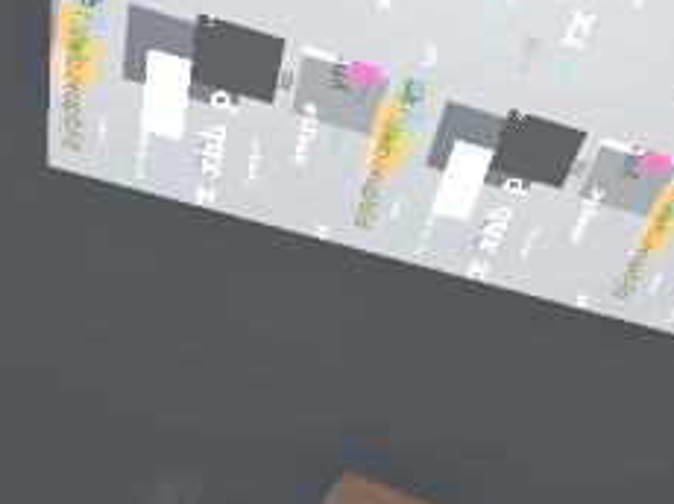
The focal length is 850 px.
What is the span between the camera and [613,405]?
308 mm

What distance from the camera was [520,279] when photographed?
24.8 centimetres

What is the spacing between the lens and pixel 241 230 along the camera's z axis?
0.285 meters

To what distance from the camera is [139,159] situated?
0.243 meters

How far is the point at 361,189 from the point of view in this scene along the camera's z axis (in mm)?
237

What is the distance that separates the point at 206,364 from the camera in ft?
1.067

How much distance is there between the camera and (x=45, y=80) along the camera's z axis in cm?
26.3

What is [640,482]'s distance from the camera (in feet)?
1.090

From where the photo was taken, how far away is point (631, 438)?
318mm
